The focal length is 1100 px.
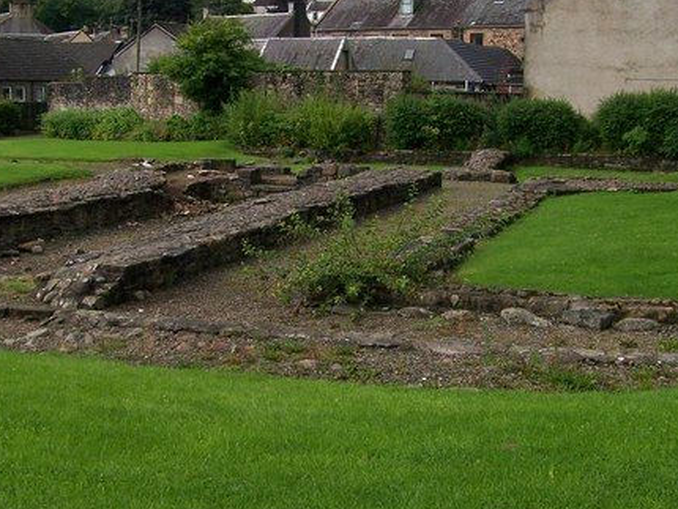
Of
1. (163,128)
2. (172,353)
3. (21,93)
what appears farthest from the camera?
(21,93)

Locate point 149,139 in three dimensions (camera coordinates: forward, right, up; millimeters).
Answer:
(46460, -8094, 4902)

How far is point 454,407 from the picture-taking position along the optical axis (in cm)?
759

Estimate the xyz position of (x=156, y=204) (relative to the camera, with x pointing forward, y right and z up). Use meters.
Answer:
(25.16, -4.19, 1.16)

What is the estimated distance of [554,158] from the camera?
120ft

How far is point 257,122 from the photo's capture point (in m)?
40.9

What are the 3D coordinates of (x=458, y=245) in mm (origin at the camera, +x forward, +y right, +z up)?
(16712, 1805, 145)

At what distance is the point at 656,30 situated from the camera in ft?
122

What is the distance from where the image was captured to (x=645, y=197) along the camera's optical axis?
23888 millimetres

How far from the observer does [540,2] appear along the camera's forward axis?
129 feet

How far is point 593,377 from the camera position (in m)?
9.23

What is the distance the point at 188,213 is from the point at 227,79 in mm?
20561

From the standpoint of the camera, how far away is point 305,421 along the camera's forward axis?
7.04 metres

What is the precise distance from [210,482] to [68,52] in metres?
73.8

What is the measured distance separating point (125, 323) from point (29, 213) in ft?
29.6

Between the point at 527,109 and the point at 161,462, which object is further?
the point at 527,109

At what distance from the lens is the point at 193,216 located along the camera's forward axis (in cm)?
2517

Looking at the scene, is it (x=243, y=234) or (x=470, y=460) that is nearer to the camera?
(x=470, y=460)

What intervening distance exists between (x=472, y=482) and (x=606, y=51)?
34790 mm

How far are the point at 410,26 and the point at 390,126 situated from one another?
39373mm

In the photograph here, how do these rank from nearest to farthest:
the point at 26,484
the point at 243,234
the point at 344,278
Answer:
1. the point at 26,484
2. the point at 344,278
3. the point at 243,234

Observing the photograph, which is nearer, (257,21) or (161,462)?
(161,462)

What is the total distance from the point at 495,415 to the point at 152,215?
18417 millimetres
